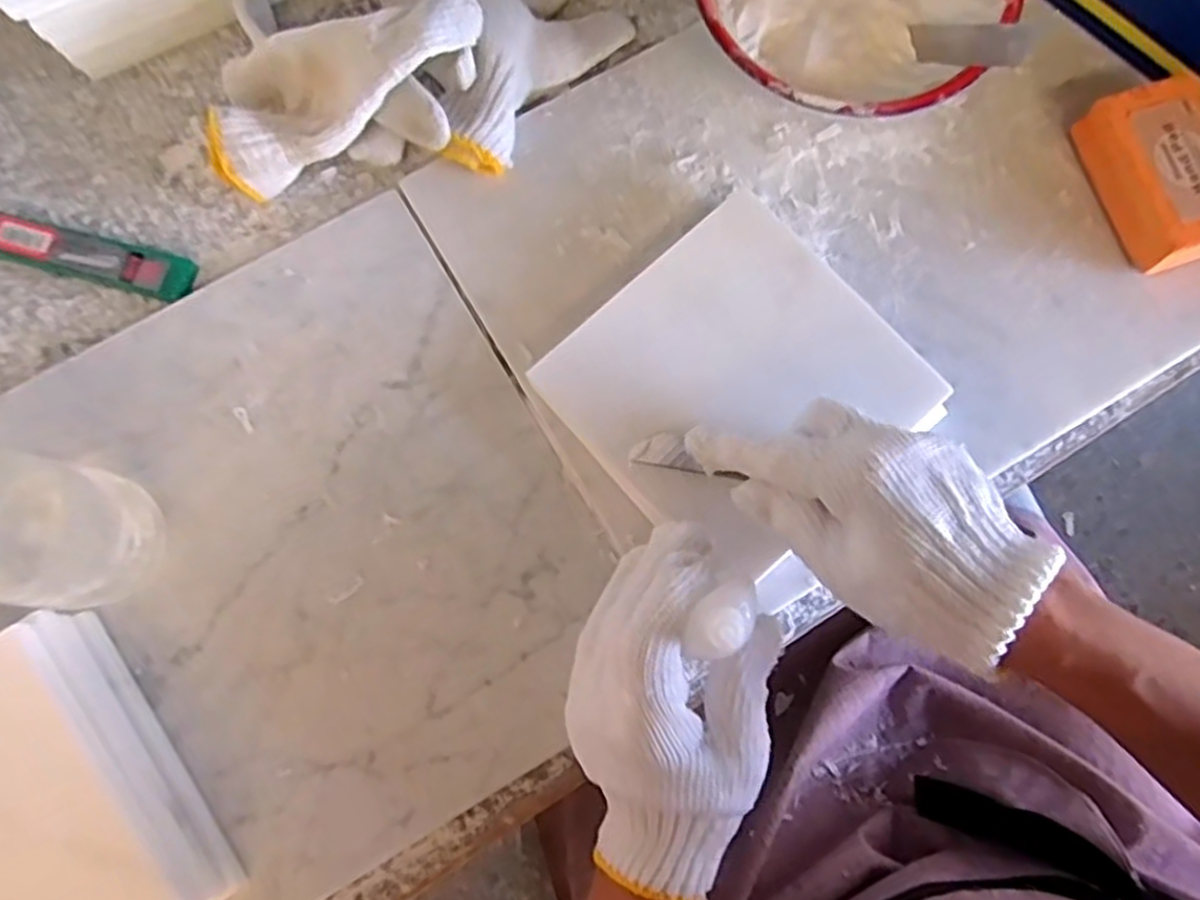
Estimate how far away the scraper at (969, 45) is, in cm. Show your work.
Edges: (911, 45), (1030, 45)
True size ≈ 6.1 cm
Apparent size = 1030 − 911 = 119 px
Focal length ≈ 760 px
Distance from the camera = focal length × true size / apparent size = 760 × 6.1 / 119 = 39.0 cm
